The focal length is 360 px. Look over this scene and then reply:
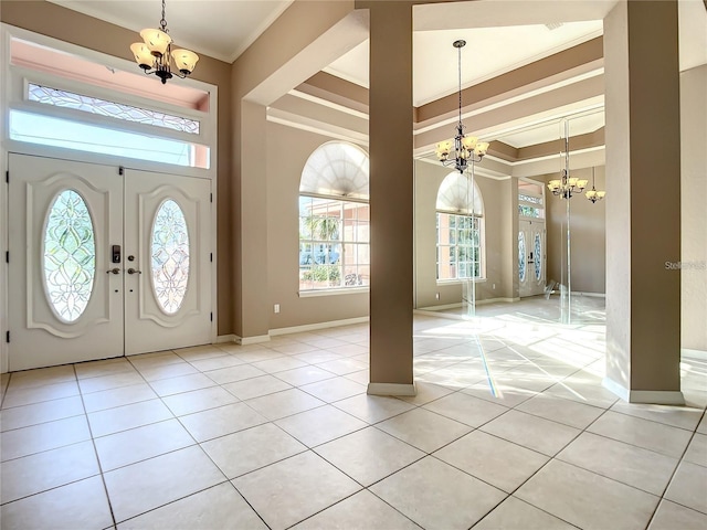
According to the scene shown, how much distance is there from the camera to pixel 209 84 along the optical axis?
4.76 meters

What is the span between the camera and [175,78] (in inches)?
176

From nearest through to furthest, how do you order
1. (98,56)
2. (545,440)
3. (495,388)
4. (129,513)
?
(129,513), (545,440), (495,388), (98,56)

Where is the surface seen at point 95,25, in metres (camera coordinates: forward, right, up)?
(3.93, -2.85, 2.64)

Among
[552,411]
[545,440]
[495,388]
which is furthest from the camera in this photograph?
[495,388]

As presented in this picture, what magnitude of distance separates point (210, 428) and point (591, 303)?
223 inches

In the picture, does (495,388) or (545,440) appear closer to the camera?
(545,440)

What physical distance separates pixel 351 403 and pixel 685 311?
413 cm

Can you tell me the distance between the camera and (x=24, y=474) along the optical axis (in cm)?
189

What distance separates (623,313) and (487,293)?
4.86 metres

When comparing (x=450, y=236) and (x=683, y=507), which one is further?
(x=450, y=236)

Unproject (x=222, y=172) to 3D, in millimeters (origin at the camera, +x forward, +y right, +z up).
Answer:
(4926, -1815, 1279)

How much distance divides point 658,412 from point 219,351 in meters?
4.33

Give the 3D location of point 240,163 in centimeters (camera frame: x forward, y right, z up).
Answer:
(477, -152, 136)

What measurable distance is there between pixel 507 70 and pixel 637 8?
2268 millimetres

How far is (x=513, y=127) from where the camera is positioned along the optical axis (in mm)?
5711

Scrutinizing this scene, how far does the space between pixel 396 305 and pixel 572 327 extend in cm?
403

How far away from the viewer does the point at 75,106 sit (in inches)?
152

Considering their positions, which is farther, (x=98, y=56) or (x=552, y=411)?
(x=98, y=56)

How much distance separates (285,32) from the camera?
153 inches

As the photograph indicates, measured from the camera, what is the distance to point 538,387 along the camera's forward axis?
3.16 m

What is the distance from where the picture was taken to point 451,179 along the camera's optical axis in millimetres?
7840

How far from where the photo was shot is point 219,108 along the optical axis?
487cm
